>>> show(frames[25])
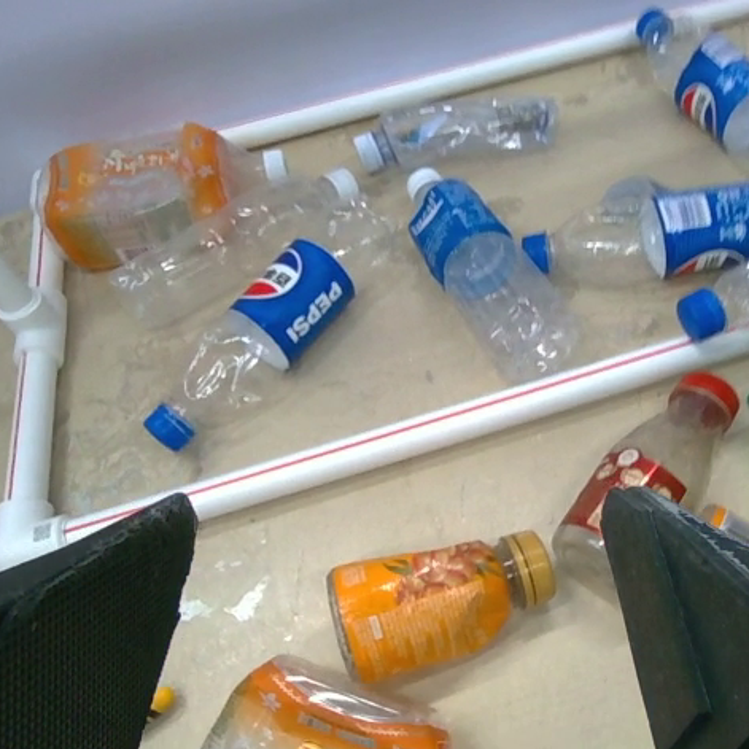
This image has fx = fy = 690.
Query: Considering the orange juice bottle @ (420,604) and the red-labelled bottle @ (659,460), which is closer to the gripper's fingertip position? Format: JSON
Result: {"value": "orange juice bottle"}
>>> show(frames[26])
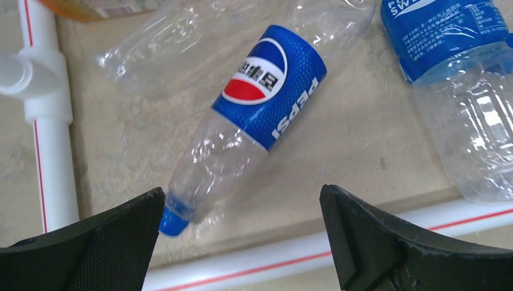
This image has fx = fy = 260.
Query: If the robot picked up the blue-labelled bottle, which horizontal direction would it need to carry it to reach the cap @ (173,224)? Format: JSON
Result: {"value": "left"}
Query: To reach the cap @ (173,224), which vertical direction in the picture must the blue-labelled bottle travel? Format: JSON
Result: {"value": "down"}
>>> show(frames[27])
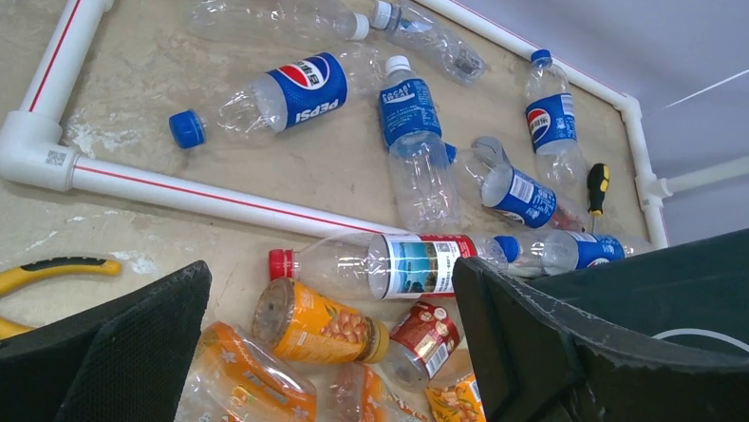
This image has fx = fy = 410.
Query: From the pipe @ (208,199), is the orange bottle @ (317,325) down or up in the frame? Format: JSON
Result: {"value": "down"}
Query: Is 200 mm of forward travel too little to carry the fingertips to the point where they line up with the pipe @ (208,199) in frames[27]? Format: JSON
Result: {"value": false}
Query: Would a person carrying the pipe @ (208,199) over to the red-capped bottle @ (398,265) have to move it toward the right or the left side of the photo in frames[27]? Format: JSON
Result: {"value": "right"}
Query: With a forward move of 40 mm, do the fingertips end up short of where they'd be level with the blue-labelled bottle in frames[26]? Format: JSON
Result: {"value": true}
